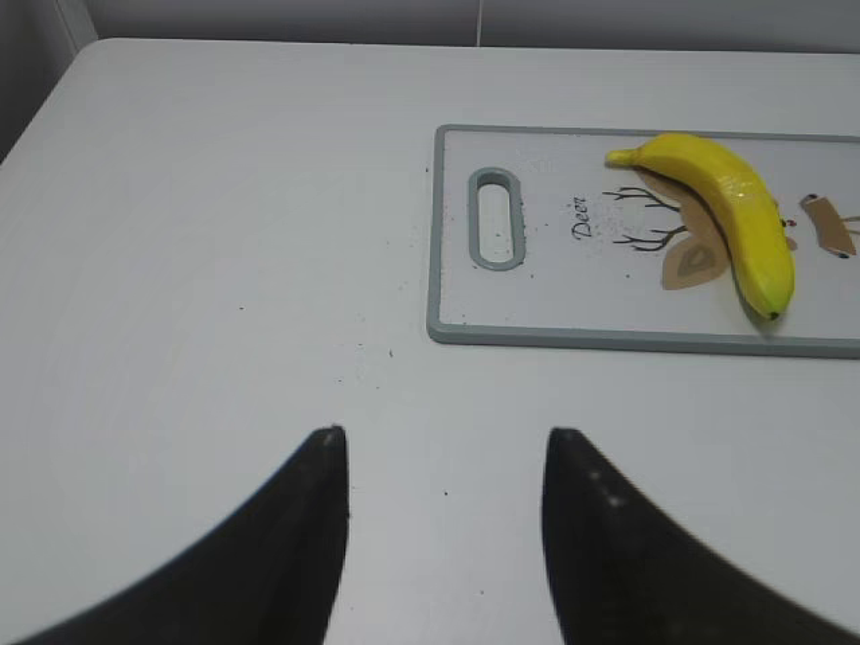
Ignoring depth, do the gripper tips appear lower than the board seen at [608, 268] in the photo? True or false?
True.
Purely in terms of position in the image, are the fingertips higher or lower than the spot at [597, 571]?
Higher.
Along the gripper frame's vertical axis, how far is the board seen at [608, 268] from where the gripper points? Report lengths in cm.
down: 6.7
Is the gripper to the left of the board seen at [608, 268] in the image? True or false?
True.
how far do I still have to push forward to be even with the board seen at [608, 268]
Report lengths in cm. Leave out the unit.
34.1
